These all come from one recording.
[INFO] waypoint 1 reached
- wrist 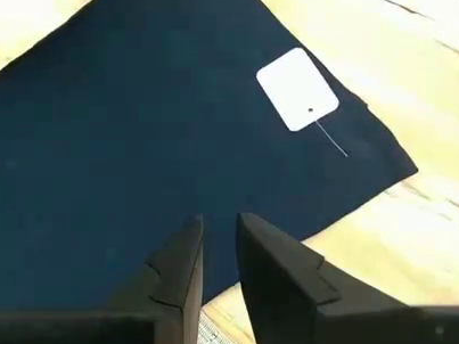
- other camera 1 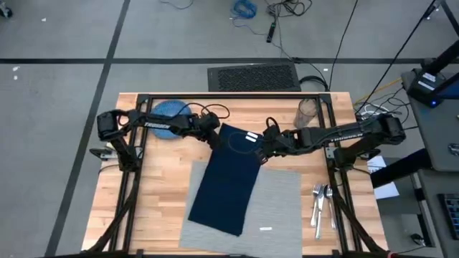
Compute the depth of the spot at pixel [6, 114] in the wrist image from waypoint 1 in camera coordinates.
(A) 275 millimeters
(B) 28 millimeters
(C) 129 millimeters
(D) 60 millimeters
(A) 275 millimeters
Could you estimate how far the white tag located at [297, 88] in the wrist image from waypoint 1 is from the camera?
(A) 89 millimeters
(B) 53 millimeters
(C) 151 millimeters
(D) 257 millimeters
(D) 257 millimeters
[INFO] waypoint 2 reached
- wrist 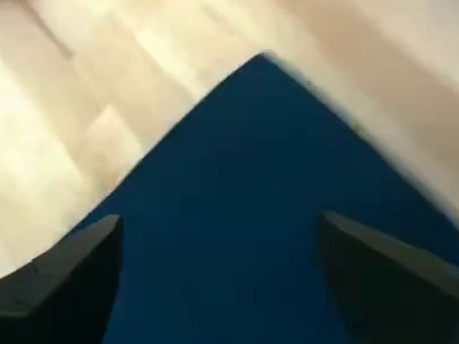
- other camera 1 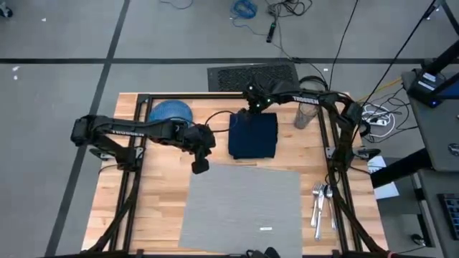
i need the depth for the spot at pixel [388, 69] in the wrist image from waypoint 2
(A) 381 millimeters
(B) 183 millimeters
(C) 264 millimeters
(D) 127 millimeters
(B) 183 millimeters
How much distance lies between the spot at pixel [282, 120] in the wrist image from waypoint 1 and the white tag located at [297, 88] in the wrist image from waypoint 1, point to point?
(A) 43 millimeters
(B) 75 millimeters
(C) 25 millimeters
(C) 25 millimeters
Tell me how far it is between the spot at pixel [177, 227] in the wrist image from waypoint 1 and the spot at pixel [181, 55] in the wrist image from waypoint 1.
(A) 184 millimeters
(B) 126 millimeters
(B) 126 millimeters
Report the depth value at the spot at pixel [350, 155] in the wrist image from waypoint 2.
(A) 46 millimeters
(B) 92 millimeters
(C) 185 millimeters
(C) 185 millimeters
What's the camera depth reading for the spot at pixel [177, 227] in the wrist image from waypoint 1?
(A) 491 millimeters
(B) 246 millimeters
(B) 246 millimeters
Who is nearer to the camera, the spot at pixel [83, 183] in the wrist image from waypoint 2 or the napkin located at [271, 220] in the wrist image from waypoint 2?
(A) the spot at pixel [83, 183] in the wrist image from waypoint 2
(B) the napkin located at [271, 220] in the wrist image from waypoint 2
(B) the napkin located at [271, 220] in the wrist image from waypoint 2
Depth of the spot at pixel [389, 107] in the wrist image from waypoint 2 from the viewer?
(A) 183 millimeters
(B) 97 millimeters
(A) 183 millimeters
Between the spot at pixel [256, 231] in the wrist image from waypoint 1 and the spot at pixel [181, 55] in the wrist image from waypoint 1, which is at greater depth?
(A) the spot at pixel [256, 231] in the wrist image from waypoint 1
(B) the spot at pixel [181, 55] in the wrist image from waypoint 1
(B) the spot at pixel [181, 55] in the wrist image from waypoint 1
